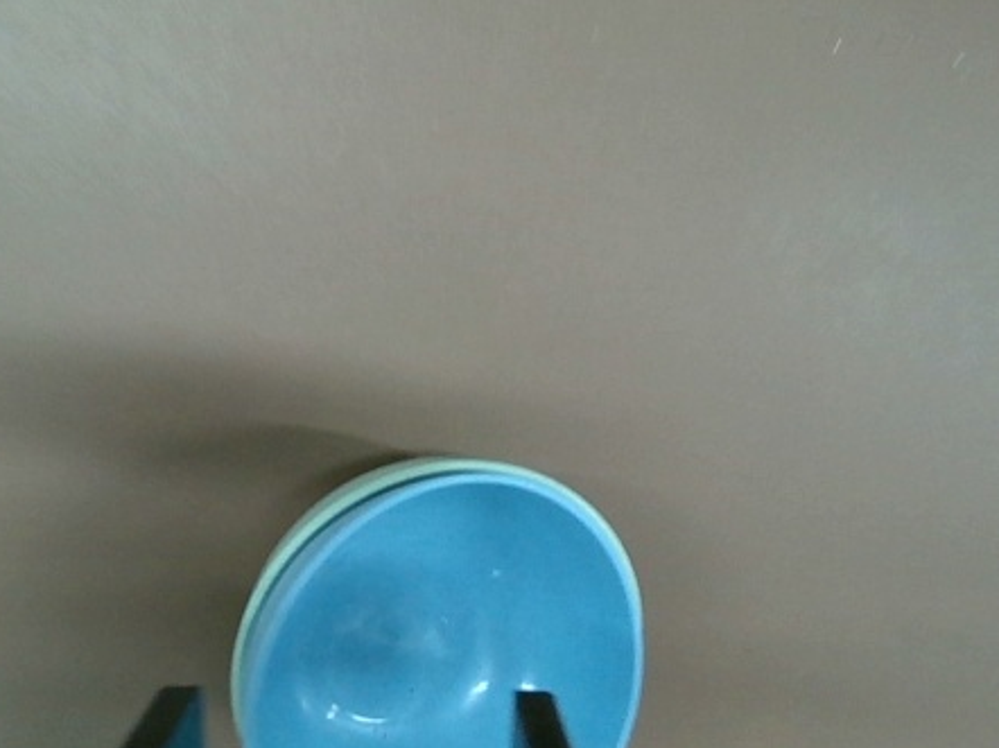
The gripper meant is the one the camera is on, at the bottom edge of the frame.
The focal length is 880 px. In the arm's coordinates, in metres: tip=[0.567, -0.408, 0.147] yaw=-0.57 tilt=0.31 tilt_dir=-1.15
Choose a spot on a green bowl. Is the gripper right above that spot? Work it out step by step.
Green bowl: pixel (245, 631)
Where the gripper would land: (270, 481)
Offset right in the image ≈ -0.013 m
Offset up in the image ≈ -0.038 m
Image right, in the arm's axes = (cos(yaw), sin(yaw)) = (cos(-0.57), sin(-0.57)) = (0.842, -0.540)
Image up, in the arm's axes = (-sin(yaw), cos(yaw)) = (0.540, 0.842)
Move = offset right × image right + offset up × image up = -0.013 × (0.842, -0.540) + (-0.038) × (0.540, 0.842) = (-0.031, -0.025) m
New position = tip + move = (0.567, -0.408) + (-0.031, -0.025) = (0.536, -0.433) m
Distance to move = √((-0.031)² + (-0.025)²) = 0.040 m
Lined up (within 0.02 m)? 0.040 ≥ 0.02, so no
